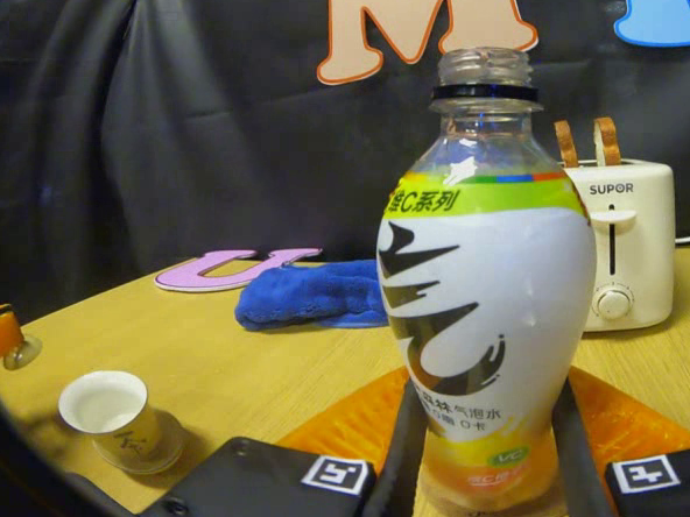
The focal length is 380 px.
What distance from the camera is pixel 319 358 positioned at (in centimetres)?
37.1

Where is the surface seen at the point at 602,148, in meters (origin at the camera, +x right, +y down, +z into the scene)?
(0.294, -0.146, 0.341)

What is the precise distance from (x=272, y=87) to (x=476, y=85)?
2.354 feet

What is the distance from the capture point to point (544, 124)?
1.631 ft

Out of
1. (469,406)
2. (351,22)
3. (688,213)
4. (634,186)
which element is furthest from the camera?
(351,22)

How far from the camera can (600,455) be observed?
7.0cm

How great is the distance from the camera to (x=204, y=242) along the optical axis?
93.4 cm

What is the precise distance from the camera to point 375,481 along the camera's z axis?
80 mm

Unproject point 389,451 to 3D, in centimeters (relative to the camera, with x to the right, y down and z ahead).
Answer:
(0.6, 6.1, 9.3)

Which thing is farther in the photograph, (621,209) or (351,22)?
(351,22)

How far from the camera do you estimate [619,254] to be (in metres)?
0.264

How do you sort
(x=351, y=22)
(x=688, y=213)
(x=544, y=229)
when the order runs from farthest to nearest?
(x=351, y=22)
(x=688, y=213)
(x=544, y=229)

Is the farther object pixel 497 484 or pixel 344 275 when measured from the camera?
pixel 344 275

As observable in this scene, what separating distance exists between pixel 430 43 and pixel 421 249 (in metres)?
0.597

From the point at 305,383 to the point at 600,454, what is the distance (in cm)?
28.5

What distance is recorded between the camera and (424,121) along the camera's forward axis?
0.590 metres

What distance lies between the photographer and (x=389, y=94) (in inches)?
23.40

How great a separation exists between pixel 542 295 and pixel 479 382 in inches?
1.28

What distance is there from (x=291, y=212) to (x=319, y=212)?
2.73 inches

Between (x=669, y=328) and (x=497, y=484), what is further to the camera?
(x=669, y=328)

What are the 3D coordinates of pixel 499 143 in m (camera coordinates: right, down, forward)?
(0.038, -0.033, 0.085)

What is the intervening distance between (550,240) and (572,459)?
0.068 metres

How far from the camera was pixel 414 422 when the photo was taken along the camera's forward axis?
0.363 ft
